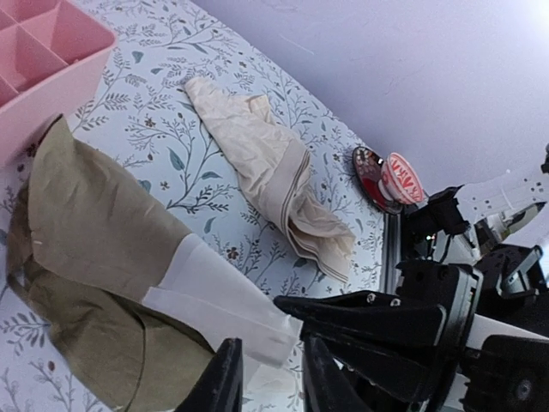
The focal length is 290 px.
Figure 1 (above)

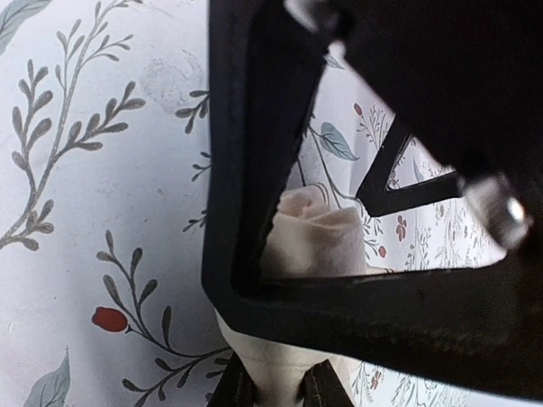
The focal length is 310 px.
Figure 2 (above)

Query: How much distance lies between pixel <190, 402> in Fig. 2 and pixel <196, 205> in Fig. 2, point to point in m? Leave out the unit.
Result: 0.069
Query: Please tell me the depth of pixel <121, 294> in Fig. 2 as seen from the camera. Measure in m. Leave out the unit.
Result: 0.077
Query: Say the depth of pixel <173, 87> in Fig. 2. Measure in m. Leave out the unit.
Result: 0.088
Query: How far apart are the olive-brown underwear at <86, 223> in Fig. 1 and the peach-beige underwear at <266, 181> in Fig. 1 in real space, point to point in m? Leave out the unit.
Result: 0.218
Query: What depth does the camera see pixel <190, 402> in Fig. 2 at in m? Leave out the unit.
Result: 0.089
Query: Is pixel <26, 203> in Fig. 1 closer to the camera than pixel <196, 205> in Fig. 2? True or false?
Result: False.
